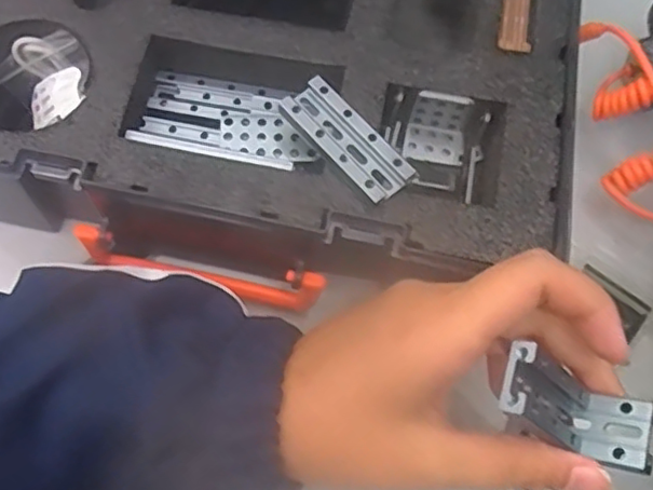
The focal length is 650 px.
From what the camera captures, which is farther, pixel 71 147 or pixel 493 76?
pixel 493 76

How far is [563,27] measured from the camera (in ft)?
1.070

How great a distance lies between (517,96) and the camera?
1.014 ft

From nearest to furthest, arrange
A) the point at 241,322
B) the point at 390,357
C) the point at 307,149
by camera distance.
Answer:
the point at 390,357, the point at 241,322, the point at 307,149

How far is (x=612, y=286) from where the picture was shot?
354 mm

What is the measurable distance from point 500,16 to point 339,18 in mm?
76

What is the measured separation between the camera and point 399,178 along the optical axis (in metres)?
0.283

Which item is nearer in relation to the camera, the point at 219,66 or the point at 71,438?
the point at 71,438

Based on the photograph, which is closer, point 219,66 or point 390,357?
point 390,357

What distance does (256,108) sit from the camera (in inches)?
12.50

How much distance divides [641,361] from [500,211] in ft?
0.406

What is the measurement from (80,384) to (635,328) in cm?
27.3

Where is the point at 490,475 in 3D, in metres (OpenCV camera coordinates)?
(0.055, 0.079, 0.232)

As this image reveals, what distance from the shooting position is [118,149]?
0.933ft

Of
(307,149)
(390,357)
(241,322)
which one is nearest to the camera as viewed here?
(390,357)

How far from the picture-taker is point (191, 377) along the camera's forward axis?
0.769 ft

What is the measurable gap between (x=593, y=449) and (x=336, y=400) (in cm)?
9.1

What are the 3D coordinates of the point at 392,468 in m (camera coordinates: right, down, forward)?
(0.022, 0.077, 0.228)

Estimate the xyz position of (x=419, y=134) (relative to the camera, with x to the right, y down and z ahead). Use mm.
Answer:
(43, -53, 321)

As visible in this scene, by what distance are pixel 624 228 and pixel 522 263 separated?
0.183 metres

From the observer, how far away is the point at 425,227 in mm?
283

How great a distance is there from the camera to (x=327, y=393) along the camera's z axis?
0.228m

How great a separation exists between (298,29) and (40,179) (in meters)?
0.142
